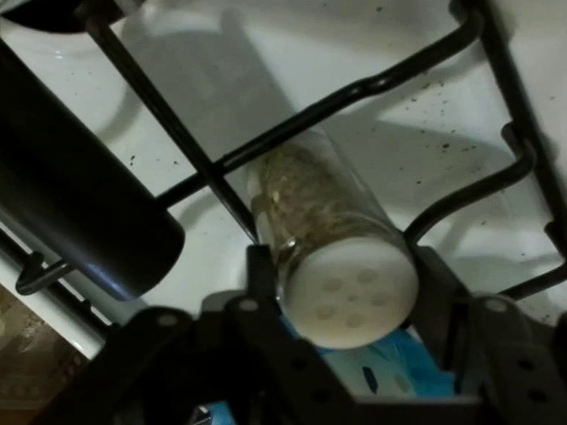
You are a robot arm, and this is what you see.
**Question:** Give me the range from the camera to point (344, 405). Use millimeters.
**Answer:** around 86 millimeters

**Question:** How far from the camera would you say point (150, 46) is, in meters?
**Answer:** around 0.221 meters

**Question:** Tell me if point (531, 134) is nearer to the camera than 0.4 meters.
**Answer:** yes

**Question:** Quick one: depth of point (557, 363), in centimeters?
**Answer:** around 11.9 centimeters

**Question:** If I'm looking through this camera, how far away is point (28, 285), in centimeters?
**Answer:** around 22.8 centimeters

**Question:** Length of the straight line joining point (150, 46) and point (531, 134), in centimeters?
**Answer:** around 16.2 centimeters

